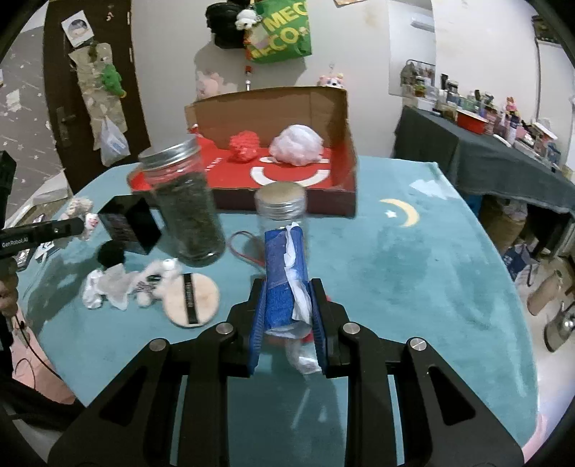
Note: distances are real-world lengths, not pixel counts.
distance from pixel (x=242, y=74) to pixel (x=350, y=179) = 49.3 inches.
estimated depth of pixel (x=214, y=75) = 42.3 inches.
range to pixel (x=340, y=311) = 3.5 inches.
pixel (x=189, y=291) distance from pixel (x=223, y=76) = 54.4 inches.
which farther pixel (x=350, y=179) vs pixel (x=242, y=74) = Pixel (x=242, y=74).
